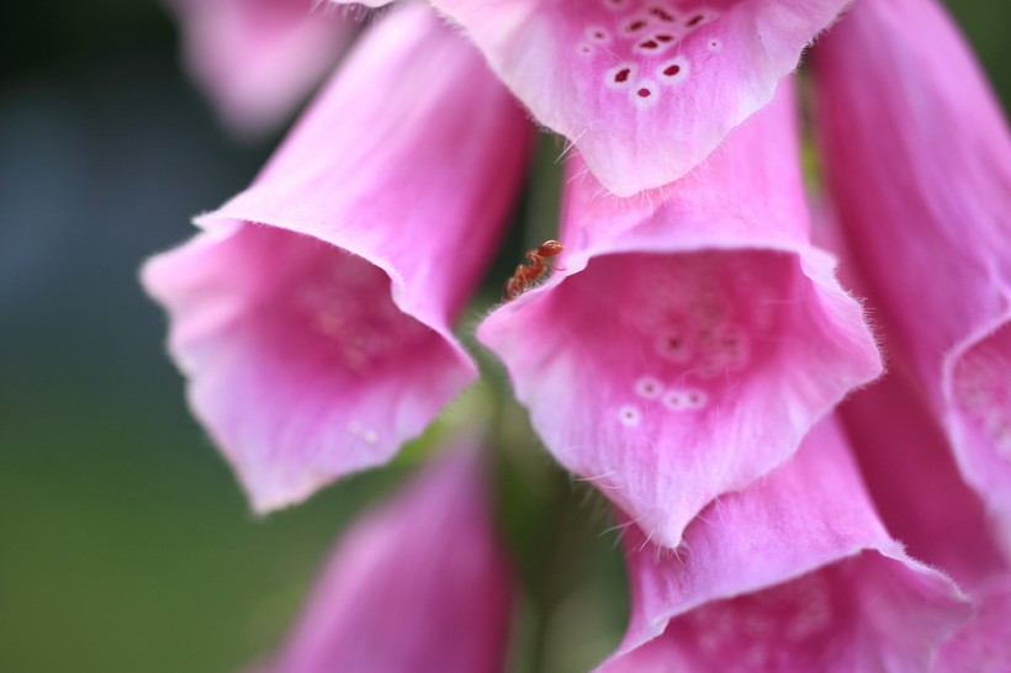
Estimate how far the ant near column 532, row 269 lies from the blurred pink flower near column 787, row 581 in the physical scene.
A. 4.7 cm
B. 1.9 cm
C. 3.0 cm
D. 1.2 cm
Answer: C
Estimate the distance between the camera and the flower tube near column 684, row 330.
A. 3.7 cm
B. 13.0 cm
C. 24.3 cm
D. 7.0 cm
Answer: B
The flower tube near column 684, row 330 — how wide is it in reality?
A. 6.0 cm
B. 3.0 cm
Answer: B
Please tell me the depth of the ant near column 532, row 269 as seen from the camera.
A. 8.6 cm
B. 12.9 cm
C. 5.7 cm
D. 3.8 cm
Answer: B
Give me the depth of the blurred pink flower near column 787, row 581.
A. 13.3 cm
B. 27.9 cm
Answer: A
